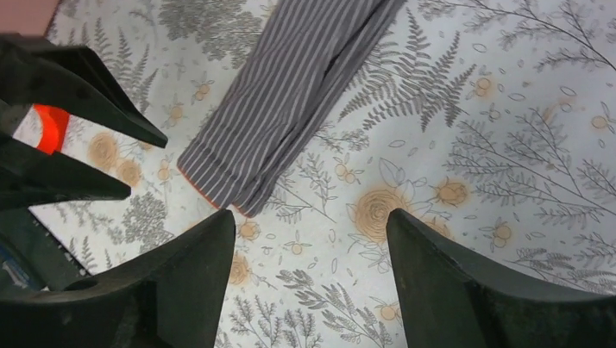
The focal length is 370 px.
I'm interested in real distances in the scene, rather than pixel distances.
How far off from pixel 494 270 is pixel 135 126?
0.722 ft

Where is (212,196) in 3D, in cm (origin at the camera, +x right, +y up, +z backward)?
(-8.5, -2.0, -33.4)

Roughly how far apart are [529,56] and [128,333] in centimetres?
29.4

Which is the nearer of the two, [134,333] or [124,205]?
[134,333]

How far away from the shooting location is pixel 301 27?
1.037 feet

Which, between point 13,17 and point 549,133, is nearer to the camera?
point 549,133

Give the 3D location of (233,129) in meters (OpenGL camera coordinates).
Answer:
(-0.065, 0.039, -0.326)

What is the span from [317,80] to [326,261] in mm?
151

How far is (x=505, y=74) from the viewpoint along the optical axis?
26.6 cm

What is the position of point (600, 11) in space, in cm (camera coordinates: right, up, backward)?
(19.9, 11.0, -24.7)

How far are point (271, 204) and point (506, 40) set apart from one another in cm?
22.3

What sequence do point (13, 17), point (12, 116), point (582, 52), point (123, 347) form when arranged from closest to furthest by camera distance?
point (123, 347)
point (12, 116)
point (582, 52)
point (13, 17)

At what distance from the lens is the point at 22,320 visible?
4.5 centimetres

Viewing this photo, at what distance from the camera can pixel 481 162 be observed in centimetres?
27.2

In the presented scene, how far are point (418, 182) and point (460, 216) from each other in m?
0.040

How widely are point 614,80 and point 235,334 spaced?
13.94 inches

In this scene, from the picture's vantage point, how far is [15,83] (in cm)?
16.0

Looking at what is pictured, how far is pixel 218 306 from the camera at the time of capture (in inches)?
4.89

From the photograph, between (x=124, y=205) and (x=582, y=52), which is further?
(x=124, y=205)

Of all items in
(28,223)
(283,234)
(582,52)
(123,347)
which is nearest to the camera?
(123,347)

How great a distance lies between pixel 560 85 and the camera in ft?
0.837

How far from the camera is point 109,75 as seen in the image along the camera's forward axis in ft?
0.806

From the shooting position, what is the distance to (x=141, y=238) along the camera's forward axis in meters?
0.371
